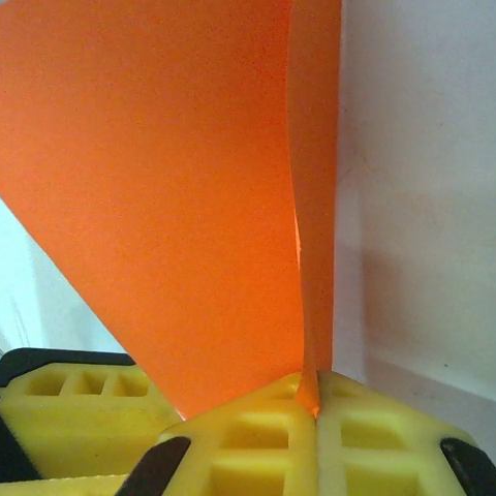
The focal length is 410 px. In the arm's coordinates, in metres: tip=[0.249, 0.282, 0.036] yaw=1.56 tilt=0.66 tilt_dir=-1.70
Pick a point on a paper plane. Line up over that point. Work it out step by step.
Paper plane: pixel (168, 207)
Going straight down, the gripper lands at: (369, 343)
Error right in the picture ≈ -0.060 m
Error up in the picture ≈ 0.031 m
Picture right, in the arm's axes = (cos(yaw), sin(yaw)) = (cos(1.56), sin(1.56)) = (0.011, 1.000)
Picture up, in the arm's axes = (-sin(yaw), cos(yaw)) = (-1.000, 0.011)
Move = error right × picture right + error up × picture up = -0.060 × (0.011, 1.000) + 0.031 × (-1.000, 0.011) = (-0.032, -0.060) m
New position = tip + move = (0.249, 0.282) + (-0.032, -0.060) = (0.217, 0.222) m
Length of the move = √((-0.032)² + (-0.060)²) = 0.068 m
Lined up before the move (within 0.02 m)? 0.068 ≥ 0.02, so no
